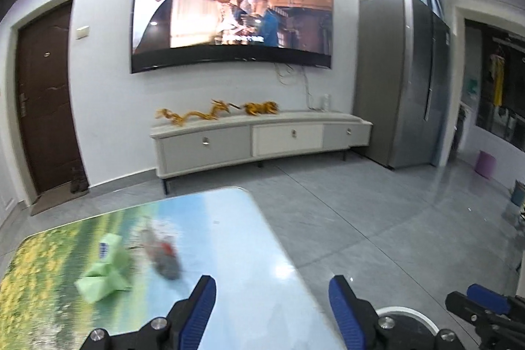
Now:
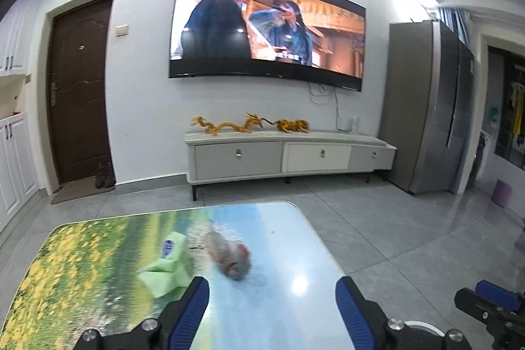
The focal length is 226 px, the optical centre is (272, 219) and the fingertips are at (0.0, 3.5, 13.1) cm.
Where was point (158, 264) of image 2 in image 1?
[94, 269]
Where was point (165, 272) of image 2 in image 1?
[100, 276]
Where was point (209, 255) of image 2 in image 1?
[146, 254]
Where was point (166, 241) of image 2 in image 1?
[101, 244]
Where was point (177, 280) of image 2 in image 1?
[112, 284]
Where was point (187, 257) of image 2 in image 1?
[124, 258]
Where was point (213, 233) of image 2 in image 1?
[148, 230]
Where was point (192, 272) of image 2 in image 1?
[129, 273]
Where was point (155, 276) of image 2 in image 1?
[91, 281]
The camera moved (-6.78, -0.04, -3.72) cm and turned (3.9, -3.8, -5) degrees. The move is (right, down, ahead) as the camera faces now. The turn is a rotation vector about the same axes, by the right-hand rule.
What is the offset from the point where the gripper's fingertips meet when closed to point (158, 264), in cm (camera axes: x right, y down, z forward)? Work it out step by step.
Same point in image 1: (94, 269)
Lens distortion: too large to triangulate
Estimated depth ≈ 26.1 cm
Right of the camera ≈ -14.8 cm
Down from the camera ≈ 5.8 cm
Offset = (right, down, depth) − fingertips = (-14.8, 5.8, 26.1) − (0.0, 3.5, 13.1) = (-14.8, 2.3, 13.0) cm
Between the fingers? no
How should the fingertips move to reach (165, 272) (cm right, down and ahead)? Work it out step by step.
Same point in image 1: (100, 276)
Lens distortion: too large to triangulate
Estimated depth ≈ 26.0 cm
Right of the camera ≈ -13.8 cm
Down from the camera ≈ 6.7 cm
Offset = (right, down, depth) − fingertips = (-13.8, 6.7, 26.0) − (0.0, 3.5, 13.1) = (-13.8, 3.2, 12.9) cm
Between the fingers? no
